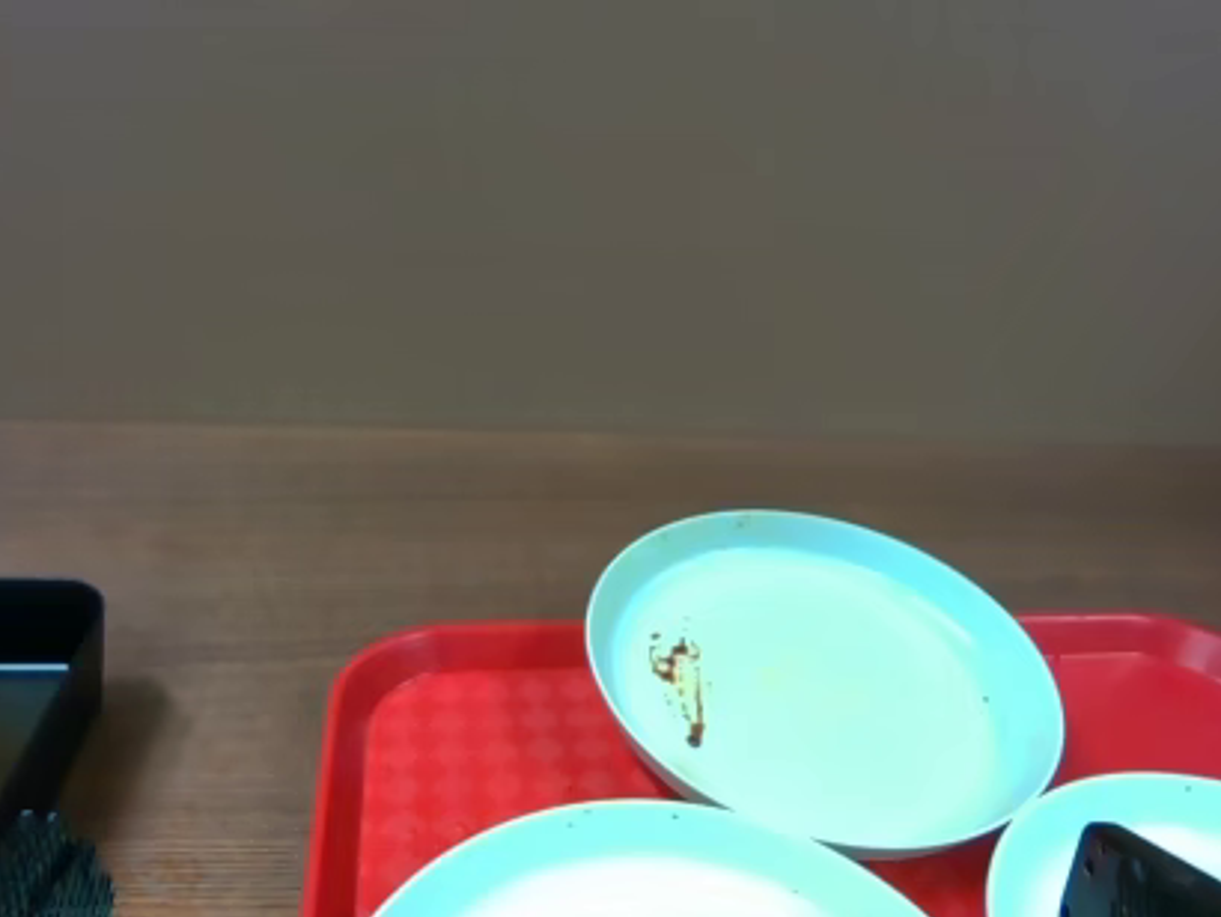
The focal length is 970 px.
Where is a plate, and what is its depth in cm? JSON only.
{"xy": [826, 683], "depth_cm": 39.6}
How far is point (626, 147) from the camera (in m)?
0.543
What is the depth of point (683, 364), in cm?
61.4
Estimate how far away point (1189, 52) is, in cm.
55.1
